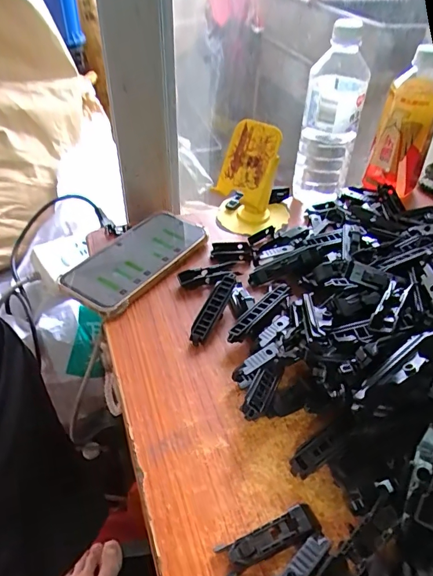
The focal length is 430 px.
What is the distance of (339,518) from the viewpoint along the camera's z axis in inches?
11.41

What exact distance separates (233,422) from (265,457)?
0.120ft

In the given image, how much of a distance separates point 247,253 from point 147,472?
0.887 ft

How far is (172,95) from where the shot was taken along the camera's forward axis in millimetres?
538

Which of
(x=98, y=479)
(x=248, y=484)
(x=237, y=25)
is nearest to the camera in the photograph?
(x=248, y=484)

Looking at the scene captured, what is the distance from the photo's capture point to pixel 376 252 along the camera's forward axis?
1.358ft

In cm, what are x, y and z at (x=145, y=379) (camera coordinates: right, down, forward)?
(-6.0, 7.8, 36.9)

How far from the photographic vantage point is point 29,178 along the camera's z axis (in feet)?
2.18

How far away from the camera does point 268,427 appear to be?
338mm

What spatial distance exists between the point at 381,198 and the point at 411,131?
0.295 ft

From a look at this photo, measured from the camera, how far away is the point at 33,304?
0.62 meters

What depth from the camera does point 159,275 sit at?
0.46m

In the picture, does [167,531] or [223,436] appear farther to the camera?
[223,436]

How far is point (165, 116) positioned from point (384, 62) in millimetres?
316

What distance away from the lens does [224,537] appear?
27.9cm

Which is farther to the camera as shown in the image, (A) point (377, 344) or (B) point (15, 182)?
(B) point (15, 182)

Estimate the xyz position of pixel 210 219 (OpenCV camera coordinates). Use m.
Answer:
(-0.007, -0.088, 0.560)

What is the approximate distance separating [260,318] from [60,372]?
13.38 inches

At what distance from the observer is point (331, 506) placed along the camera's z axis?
0.970ft

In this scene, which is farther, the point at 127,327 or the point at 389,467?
the point at 127,327

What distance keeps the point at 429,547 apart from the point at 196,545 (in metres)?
0.14

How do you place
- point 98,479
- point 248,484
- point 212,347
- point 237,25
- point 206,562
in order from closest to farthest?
1. point 206,562
2. point 248,484
3. point 212,347
4. point 237,25
5. point 98,479

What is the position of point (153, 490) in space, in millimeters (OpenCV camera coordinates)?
(-43, 138, 297)
